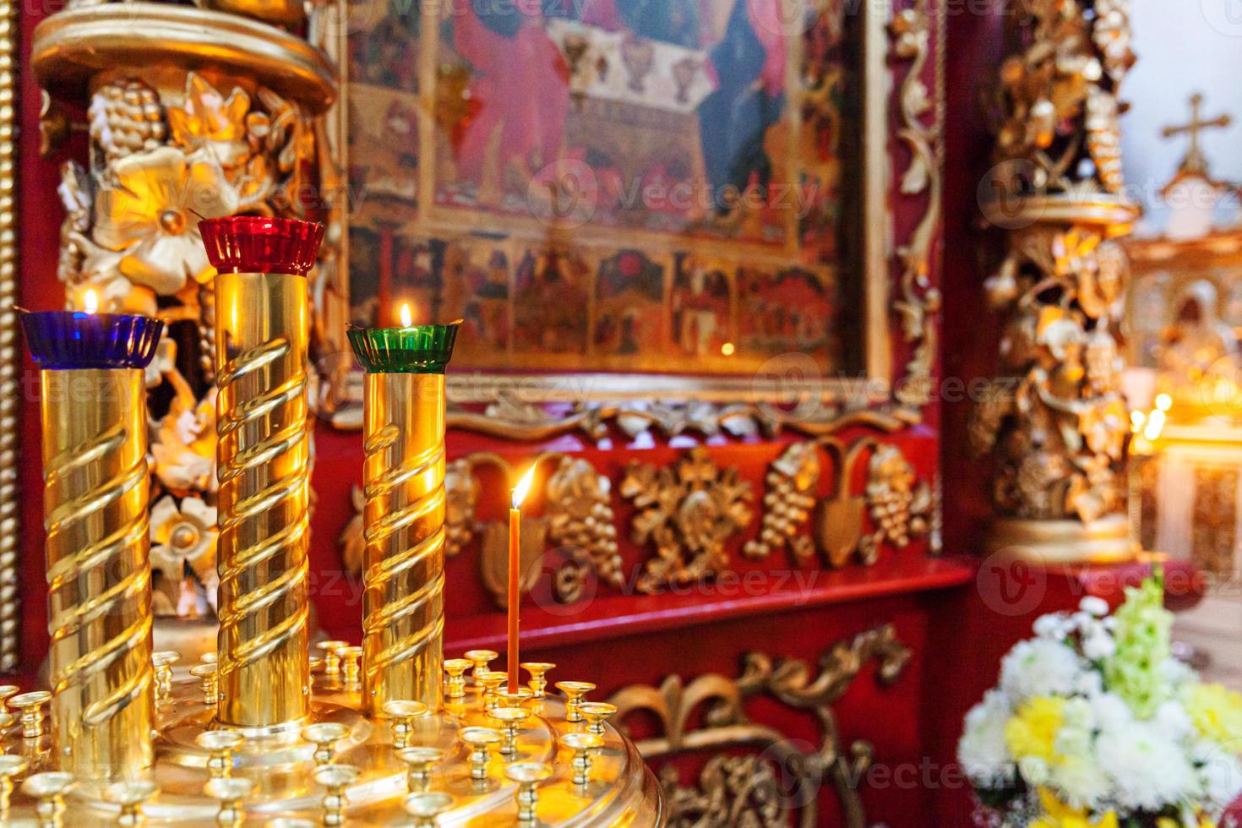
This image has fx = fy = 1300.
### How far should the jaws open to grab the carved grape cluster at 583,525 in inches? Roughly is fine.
3 inches

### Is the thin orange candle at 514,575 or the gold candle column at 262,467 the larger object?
the gold candle column

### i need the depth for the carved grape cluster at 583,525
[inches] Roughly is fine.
57 inches

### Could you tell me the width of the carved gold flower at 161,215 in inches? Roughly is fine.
4 inches

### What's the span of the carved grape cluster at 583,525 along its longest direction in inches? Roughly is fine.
6 inches

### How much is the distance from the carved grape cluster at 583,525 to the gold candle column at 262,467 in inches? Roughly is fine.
28 inches

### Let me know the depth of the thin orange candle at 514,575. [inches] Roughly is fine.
33 inches

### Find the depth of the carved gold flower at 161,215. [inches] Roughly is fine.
41 inches

